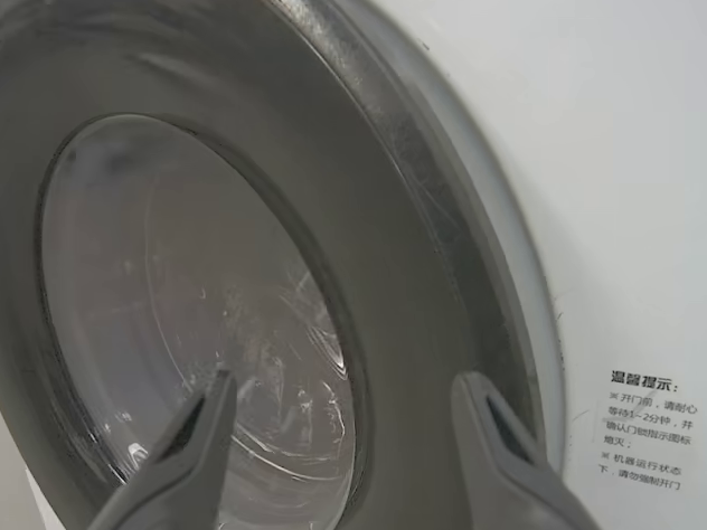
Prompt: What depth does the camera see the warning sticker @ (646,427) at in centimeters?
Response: about 20.1 cm

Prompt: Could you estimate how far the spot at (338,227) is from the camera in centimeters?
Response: about 20.0 cm

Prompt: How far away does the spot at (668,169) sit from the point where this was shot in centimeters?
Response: about 17.7 cm

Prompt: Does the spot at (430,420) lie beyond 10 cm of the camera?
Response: yes

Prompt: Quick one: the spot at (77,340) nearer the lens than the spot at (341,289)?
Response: no

